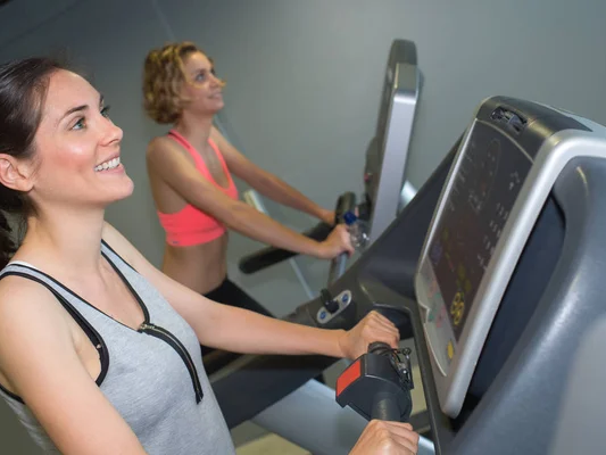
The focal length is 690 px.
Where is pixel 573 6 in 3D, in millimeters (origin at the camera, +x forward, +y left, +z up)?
(2429, -955, 781)

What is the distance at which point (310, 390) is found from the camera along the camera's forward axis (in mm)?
1780

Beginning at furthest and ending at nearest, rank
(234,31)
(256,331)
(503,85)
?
1. (234,31)
2. (503,85)
3. (256,331)

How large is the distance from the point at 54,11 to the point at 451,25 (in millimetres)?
1788

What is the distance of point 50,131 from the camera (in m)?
1.06

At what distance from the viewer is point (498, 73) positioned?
2670mm

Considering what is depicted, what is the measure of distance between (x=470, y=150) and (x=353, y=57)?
199cm

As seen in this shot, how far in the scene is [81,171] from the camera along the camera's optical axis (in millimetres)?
1073

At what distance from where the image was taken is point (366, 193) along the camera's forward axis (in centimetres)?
205

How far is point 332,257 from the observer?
2.03 m

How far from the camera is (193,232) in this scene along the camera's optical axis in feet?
7.69

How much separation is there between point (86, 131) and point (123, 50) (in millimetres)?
2307

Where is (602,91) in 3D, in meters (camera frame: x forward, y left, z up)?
(2.42, -1.05, 0.48)

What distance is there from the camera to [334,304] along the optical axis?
147 cm

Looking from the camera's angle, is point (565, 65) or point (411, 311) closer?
point (411, 311)

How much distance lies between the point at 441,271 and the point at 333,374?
2317 millimetres

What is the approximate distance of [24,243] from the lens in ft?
3.64

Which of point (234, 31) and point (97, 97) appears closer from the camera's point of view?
point (97, 97)

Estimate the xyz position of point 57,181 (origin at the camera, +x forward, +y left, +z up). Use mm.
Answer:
(1072, 382, 72)

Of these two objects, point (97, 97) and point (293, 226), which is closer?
point (97, 97)

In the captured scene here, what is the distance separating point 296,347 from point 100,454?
1.65 ft

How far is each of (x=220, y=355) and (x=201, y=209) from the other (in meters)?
0.59

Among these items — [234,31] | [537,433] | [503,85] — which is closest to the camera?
[537,433]
